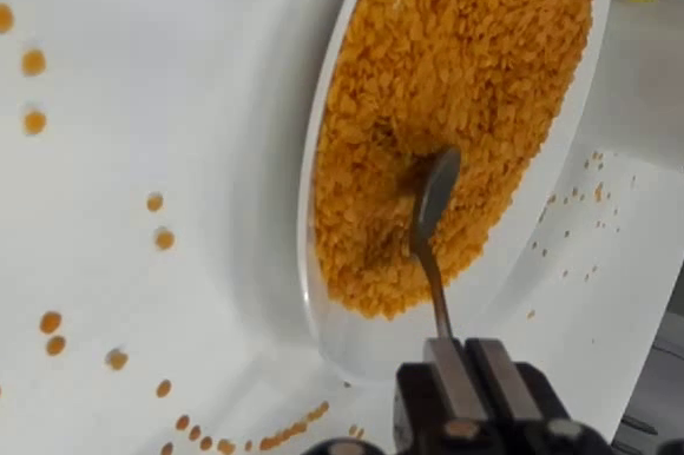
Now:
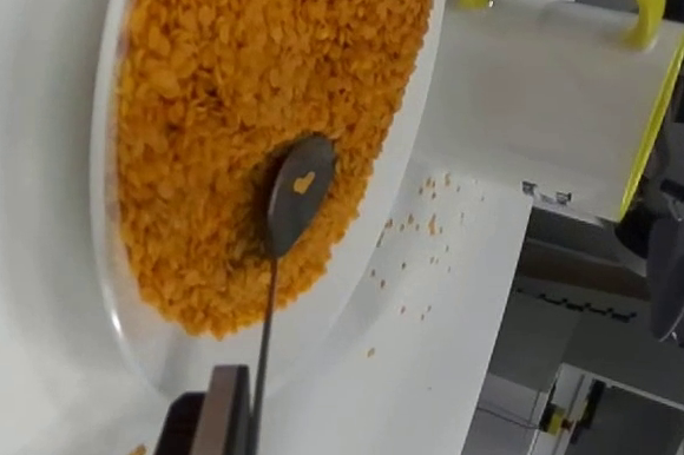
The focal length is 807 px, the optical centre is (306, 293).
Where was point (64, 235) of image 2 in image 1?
[274, 253]
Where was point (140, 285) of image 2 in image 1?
[329, 287]
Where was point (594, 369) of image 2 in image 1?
out of view
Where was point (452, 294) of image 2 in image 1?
[620, 252]
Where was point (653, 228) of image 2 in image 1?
out of view
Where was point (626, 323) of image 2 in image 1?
out of view
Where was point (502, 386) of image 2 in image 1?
out of view
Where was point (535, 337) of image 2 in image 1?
out of view
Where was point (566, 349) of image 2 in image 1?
out of view
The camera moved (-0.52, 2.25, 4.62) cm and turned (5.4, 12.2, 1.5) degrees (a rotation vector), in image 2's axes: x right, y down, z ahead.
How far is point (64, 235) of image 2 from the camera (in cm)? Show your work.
Match in image 1: (274, 253)
Lens distortion: small
With the camera's turn undone = (274, 253) rotated by (-5.4, -12.2, -1.5) degrees = (98, 333)
Disparity in y = 333 - 235 = 98 px
Pixels from centre = 333 - 293 = 40 px
Depth = (focal length · move down - pixels from centre · move ahead) / disparity = (807 · 2.25 - 40 · 4.62) / 98 = (1815.75 - 184.8) / 98 = 1630.95 / 98 = 16.6 cm
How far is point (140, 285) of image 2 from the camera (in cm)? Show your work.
Match in image 1: (329, 287)
Lens distortion: small
With the camera's turn undone = (329, 287) rotated by (-5.4, -12.2, -1.5) degrees = (156, 366)
Disparity in y = 366 - 285 = 81 px
Pixels from centre = 366 - 293 = 73 px
Depth = (focal length · move down - pixels from centre · move ahead) / disparity = (807 · 2.25 - 73 · 4.62) / 81 = (1815.75 - 337.26) / 81 = 1478.49 / 81 = 18.3 cm
